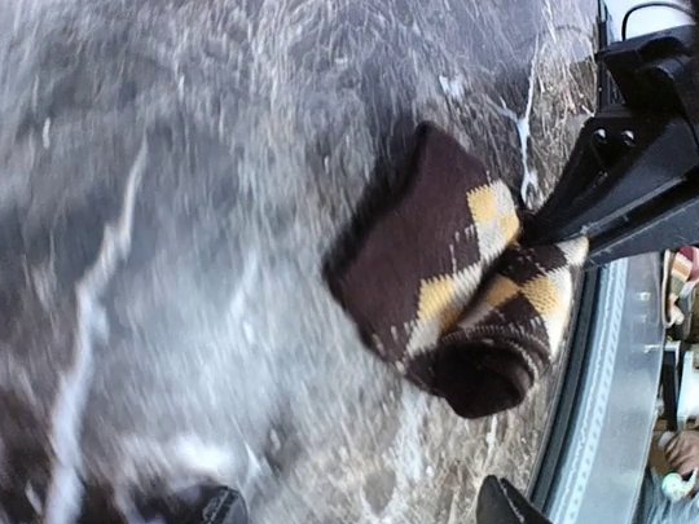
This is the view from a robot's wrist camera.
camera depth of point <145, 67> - 3 in
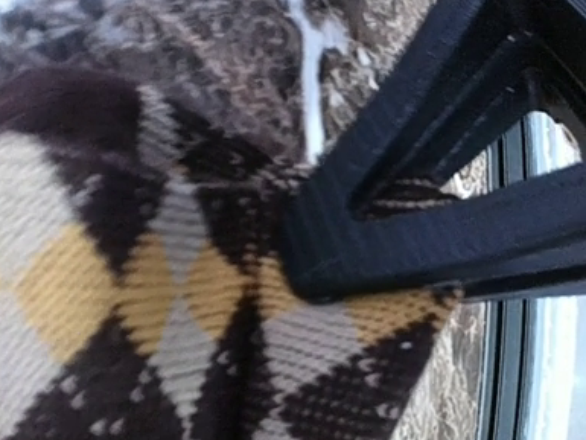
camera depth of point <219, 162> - 3 in
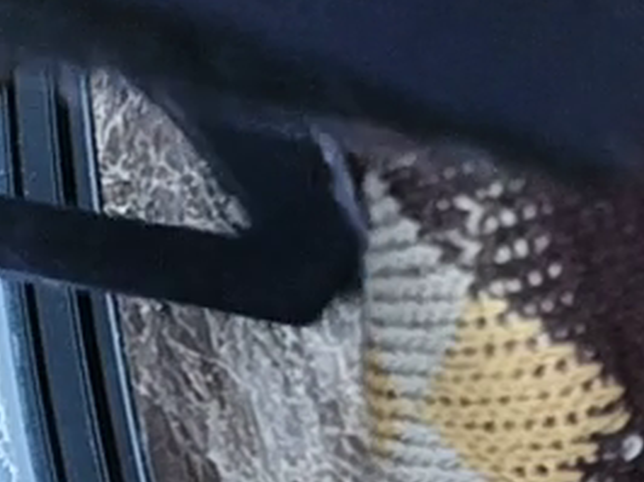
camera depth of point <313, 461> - 5 in
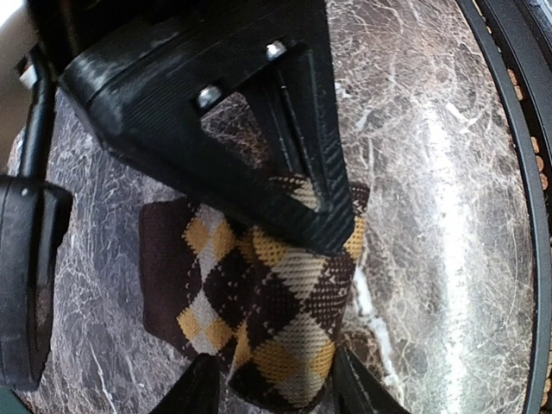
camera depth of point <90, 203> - 7 in
